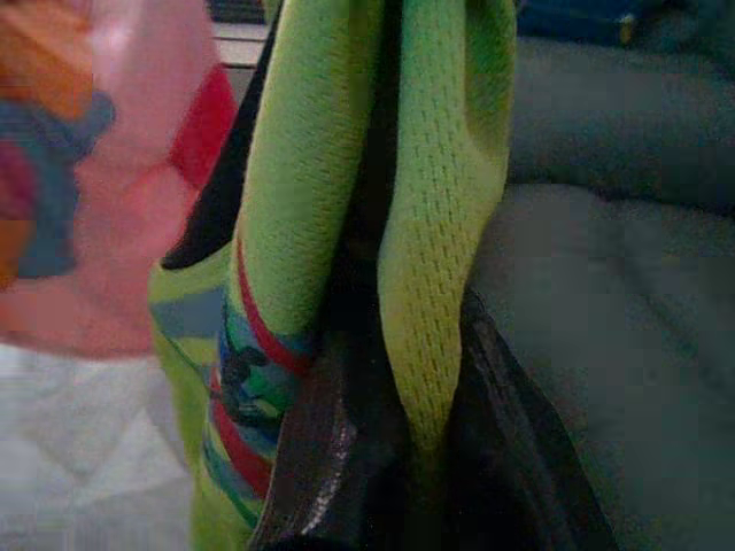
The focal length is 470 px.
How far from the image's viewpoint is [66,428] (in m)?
0.83

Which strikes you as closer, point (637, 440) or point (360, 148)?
point (360, 148)

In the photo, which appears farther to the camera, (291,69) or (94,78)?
(94,78)

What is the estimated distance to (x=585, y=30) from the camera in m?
0.96

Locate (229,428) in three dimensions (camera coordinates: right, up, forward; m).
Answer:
(-0.027, -0.031, 0.091)

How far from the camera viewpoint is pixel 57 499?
2.459 feet

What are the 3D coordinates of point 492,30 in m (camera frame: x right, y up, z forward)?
(0.017, 0.033, 0.064)

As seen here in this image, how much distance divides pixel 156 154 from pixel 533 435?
62.5 centimetres

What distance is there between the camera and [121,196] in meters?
0.58

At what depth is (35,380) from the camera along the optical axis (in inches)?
35.23

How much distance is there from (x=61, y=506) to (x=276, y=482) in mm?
908

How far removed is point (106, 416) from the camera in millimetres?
860

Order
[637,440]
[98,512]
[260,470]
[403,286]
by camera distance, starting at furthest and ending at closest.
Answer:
1. [98,512]
2. [637,440]
3. [260,470]
4. [403,286]

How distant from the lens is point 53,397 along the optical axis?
34.36 inches

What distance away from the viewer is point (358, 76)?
0.198ft

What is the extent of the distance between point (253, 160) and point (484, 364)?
4.2 cm

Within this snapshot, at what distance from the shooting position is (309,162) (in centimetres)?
6.2

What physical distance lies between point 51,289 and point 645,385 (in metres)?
0.67

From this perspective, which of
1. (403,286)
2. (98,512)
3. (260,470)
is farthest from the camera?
(98,512)

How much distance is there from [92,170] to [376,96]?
1.885 feet

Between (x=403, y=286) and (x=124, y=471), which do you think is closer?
(x=403, y=286)

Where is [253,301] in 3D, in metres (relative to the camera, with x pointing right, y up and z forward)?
(-0.018, -0.005, 0.071)

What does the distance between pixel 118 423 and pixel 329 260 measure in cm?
95.1
